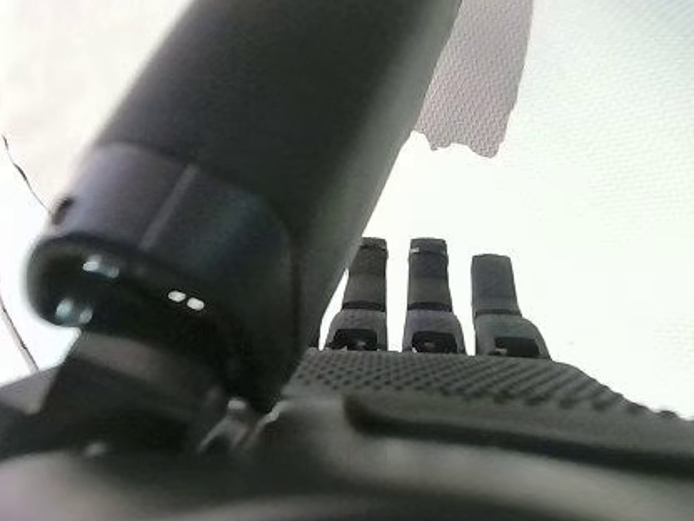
What's the depth to point <599, 273>?
A) 28 centimetres
B) 42 centimetres
C) 65 centimetres
A
Work out how far point <599, 273> is from point <674, 252>.
A) 2 centimetres
B) 4 centimetres
C) 6 centimetres
D) 10 centimetres
B
Between point <514, 111> and point <419, 209>, how far is it?
A) 4 centimetres
B) 2 centimetres
C) 8 centimetres
C
Work out how far point <419, 209> is from the camera's viewpoint.
A) 9 centimetres
B) 21 centimetres
C) 14 centimetres
D) 33 centimetres
D
How far into the scene is point <674, 252>, counting from the camera?
A) 43 centimetres
B) 26 centimetres
B
